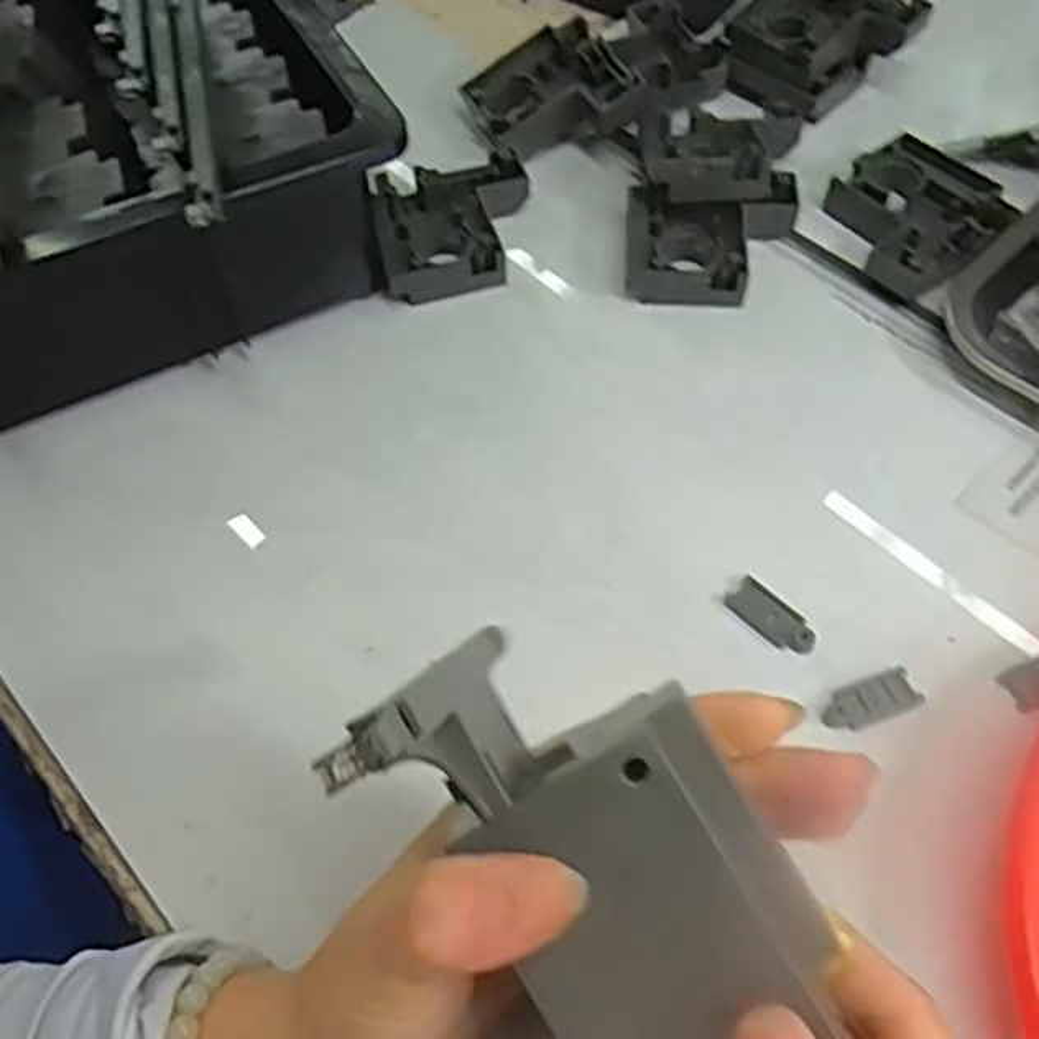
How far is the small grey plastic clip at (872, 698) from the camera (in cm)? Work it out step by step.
Opposite edges: (819, 720), (912, 684)
True size ≈ 3.5 cm
Apparent size = √((912 - 819)² + (720 - 684)²) = 100 px
Focal length ≈ 950 px
Depth = focal length × true size / apparent size = 950 × 3.5 / 100 = 33.2 cm
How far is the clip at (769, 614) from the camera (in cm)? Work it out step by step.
Opposite edges: (731, 588), (811, 651)
True size ≈ 3.9 cm
Apparent size = √((811 - 731)² + (651 - 588)²) = 102 px
Depth = focal length × true size / apparent size = 950 × 3.9 / 102 = 36.3 cm
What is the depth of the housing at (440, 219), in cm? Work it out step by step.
Opposite edges: (371, 197), (528, 197)
True size ≈ 7.7 cm
Apparent size = 528 - 371 = 157 px
Depth = focal length × true size / apparent size = 950 × 7.7 / 157 = 46.6 cm
